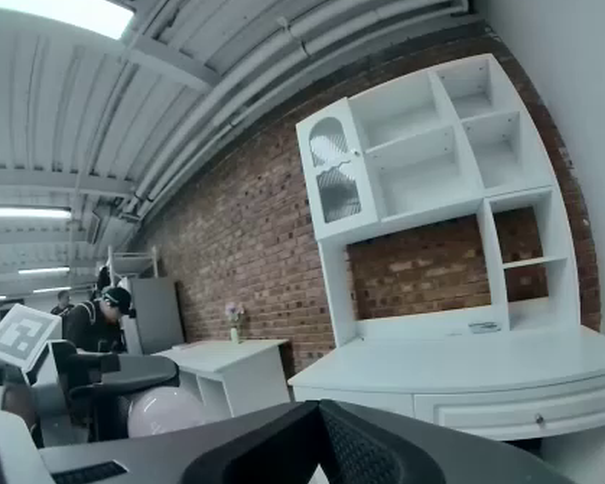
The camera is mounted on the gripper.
Input: How far does the camera sit from the spot at (176, 272) (meters)? Round it.
Output: 2.4
Input: Can you tell me which is farther away, the spot at (360, 348) or the spot at (234, 181)?
Output: spot at (234, 181)
Input: How do the spot at (244, 269) and the spot at (504, 435) compare, which is closer to the camera?
Output: spot at (504, 435)
